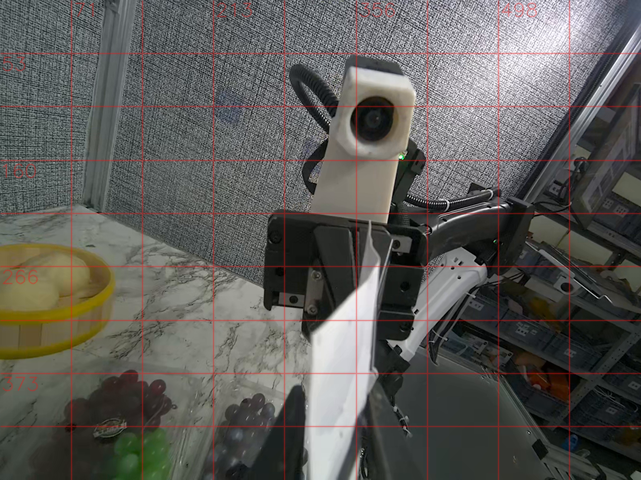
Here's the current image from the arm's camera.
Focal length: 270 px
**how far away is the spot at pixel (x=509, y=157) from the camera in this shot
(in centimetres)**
62.2 cm

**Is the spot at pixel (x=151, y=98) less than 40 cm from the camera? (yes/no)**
no

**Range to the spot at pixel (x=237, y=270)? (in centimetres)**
76.8 cm

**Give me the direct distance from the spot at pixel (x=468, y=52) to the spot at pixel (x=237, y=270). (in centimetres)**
74.4 cm

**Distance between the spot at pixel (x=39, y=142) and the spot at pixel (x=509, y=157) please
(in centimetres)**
101.1 cm

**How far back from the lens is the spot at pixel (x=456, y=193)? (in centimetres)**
65.4 cm

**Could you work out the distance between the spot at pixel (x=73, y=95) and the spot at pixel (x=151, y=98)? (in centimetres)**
13.9 cm

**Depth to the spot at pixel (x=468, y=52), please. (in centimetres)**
56.9 cm

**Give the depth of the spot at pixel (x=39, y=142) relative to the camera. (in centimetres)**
55.9 cm

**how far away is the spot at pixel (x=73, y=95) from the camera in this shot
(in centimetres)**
58.2 cm

